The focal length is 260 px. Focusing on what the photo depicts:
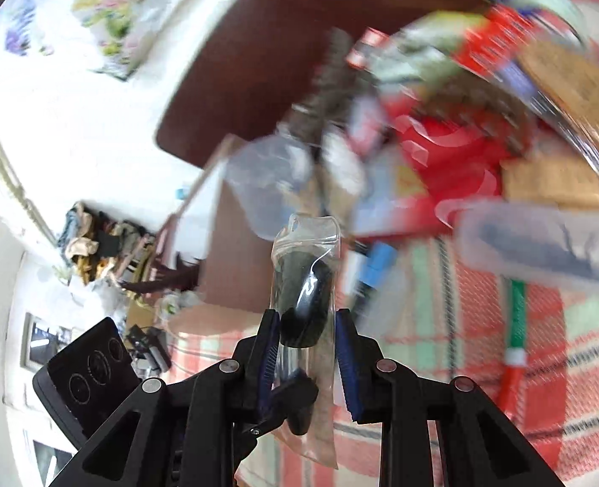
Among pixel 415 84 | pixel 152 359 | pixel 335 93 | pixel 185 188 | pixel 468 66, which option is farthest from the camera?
pixel 152 359

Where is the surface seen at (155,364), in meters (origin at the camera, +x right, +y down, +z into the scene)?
(-0.524, 0.433, 0.768)

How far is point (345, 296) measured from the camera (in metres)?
0.25

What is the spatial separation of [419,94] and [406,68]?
4.4 centimetres

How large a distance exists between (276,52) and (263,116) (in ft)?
0.44

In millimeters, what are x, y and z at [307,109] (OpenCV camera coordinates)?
(8, -132, 235)

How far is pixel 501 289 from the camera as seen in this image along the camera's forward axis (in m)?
0.14

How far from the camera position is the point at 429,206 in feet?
0.63

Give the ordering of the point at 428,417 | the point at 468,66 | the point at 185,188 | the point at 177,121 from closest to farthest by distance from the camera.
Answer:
the point at 428,417 < the point at 468,66 < the point at 177,121 < the point at 185,188

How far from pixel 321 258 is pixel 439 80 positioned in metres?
0.17

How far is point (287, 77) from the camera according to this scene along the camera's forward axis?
0.35 meters

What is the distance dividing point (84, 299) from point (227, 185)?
134.1 cm

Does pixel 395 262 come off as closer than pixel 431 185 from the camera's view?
No

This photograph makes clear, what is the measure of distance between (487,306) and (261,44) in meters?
0.41

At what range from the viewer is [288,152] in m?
0.25

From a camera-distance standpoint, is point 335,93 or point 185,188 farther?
point 185,188

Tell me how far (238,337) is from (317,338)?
0.32 metres

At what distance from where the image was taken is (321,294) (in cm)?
11.9

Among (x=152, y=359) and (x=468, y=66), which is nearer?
(x=468, y=66)

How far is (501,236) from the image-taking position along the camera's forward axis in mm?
128

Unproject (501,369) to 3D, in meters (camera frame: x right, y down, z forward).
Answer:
(0.136, 0.085, 0.122)

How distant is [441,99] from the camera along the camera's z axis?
15.1 centimetres

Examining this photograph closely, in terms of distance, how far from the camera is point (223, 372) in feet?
0.24
